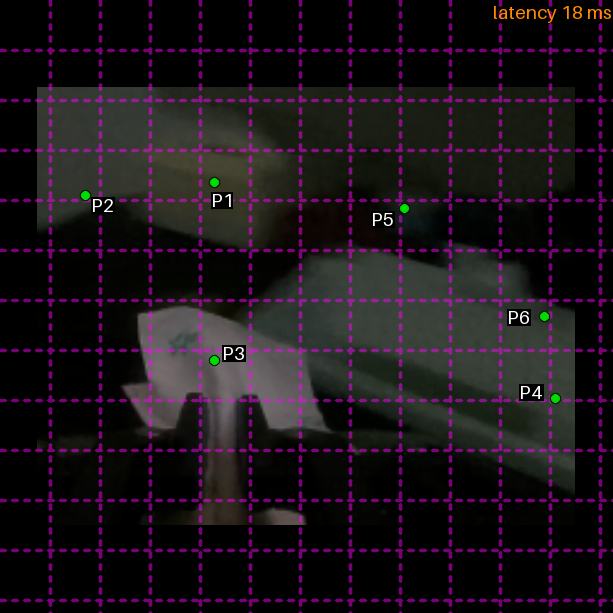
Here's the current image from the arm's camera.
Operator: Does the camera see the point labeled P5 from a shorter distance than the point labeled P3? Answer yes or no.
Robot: no
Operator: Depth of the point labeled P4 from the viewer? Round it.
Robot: 28cm
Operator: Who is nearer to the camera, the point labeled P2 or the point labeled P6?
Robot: the point labeled P6
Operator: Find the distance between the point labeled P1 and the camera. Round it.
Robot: 45cm
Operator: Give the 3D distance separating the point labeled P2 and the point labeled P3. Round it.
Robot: 74cm
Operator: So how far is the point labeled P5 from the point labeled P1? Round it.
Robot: 17cm
